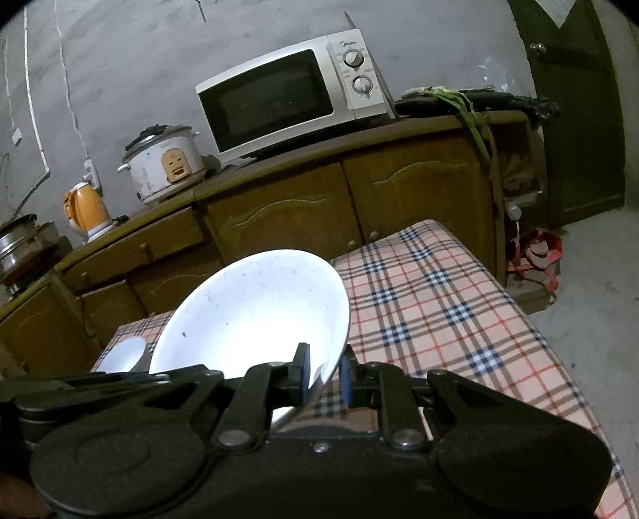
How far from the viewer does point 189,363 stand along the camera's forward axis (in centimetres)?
18.8

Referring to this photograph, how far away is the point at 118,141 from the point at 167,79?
379mm

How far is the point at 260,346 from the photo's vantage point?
0.680 feet

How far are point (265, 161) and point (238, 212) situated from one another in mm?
146

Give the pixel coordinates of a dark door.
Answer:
[575, 100]

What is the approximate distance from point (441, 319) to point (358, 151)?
0.43 m

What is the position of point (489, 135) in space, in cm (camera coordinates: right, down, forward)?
(43.0, -37.1, 60.7)

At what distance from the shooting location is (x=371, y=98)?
0.63 m

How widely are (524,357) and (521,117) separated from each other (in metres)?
0.64

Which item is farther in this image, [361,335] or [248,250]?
[248,250]

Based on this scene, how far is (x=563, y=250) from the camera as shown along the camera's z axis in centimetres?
105.6

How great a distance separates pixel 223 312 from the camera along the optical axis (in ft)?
0.70

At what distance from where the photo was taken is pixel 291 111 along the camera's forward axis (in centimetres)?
66.2

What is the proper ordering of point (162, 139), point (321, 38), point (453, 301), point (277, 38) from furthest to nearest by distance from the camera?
point (277, 38)
point (162, 139)
point (321, 38)
point (453, 301)

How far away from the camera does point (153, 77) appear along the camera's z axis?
0.91m

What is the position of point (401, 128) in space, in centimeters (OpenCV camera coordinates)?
(18.4, -34.5, 59.7)

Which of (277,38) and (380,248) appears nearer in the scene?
(380,248)

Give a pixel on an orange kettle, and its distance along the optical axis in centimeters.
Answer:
(86,210), 84.4 centimeters

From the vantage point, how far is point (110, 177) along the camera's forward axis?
1.13 metres
